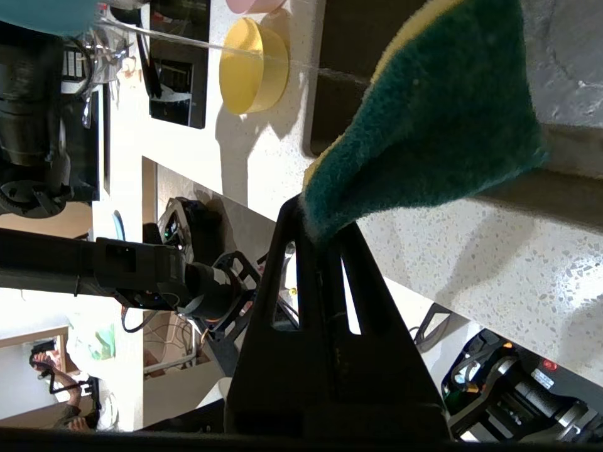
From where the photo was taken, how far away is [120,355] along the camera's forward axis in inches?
56.84

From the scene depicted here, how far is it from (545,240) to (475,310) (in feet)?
0.27

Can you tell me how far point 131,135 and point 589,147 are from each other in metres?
1.03

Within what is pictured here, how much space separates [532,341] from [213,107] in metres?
0.59

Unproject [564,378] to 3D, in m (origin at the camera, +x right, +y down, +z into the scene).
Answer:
(0.537, 0.312, 0.854)

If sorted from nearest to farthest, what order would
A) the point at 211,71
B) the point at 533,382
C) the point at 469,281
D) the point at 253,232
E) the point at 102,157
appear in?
the point at 469,281 → the point at 211,71 → the point at 533,382 → the point at 102,157 → the point at 253,232

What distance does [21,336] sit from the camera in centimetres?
292.3

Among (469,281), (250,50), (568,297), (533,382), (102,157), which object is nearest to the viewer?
(568,297)

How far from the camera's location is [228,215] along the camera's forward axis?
244.2 cm

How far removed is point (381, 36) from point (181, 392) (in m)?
1.96

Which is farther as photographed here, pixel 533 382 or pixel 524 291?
pixel 533 382

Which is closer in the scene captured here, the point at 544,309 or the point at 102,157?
the point at 544,309

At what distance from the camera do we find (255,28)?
1.701 ft

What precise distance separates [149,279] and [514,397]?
87.0cm

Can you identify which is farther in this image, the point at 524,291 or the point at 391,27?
the point at 391,27

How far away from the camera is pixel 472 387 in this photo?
104.2cm

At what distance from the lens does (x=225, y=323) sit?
65.9 cm

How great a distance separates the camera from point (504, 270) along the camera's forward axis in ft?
1.06

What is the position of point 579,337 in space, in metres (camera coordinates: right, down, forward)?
(0.190, 0.076, 0.286)

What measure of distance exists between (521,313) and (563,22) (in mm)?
340

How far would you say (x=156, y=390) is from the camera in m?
1.96

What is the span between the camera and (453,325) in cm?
105.8

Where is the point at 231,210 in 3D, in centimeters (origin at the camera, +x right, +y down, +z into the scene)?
(-42.8, -9.5, 240.9)
